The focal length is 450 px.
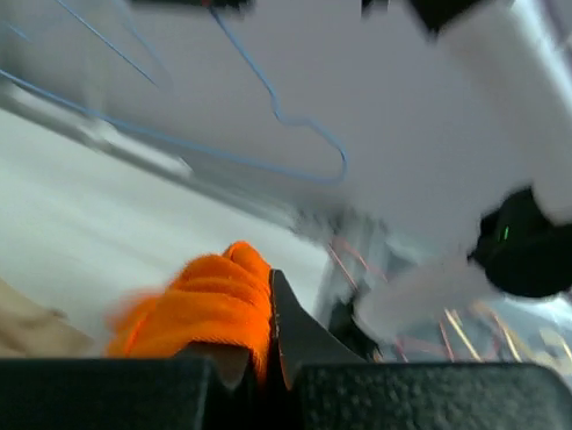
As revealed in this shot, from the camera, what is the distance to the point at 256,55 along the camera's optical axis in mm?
715

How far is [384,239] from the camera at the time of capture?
0.865 meters

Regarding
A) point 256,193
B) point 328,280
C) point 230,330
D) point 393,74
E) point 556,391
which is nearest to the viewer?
point 556,391

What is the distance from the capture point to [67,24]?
769 millimetres

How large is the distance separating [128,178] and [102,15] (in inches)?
10.71

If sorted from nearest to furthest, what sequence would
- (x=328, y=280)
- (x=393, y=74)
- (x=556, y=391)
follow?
(x=556, y=391)
(x=393, y=74)
(x=328, y=280)

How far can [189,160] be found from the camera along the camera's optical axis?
87.5cm

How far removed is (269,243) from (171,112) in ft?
1.012

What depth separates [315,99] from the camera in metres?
0.743

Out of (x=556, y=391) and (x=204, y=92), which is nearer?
(x=556, y=391)

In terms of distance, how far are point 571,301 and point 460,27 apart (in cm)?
80.7

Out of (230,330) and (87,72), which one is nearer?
(230,330)

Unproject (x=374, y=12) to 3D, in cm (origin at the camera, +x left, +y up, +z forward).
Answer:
(-11.9, 27.5, 62.1)

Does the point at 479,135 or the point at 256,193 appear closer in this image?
the point at 479,135

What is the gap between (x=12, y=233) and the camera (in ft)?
2.195

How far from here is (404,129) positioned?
29.07 inches

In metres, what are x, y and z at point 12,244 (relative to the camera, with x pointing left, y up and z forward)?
(0.409, -0.044, 0.659)

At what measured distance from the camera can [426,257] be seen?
2.845 ft

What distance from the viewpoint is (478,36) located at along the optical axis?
30.1 cm

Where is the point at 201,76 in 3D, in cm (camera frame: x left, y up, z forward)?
(14.5, 23.6, 77.0)

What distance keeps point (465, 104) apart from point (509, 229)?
33.7cm

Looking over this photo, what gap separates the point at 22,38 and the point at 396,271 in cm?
80.5

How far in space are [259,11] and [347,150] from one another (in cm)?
27.2
